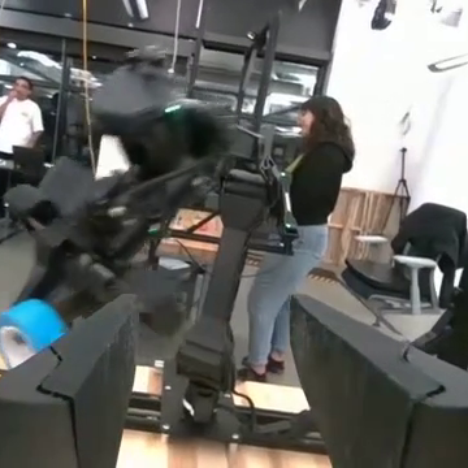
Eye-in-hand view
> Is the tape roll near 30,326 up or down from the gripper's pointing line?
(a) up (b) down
b
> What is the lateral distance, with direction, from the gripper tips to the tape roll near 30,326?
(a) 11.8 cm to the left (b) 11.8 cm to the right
a
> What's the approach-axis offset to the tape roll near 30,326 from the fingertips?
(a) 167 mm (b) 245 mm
a
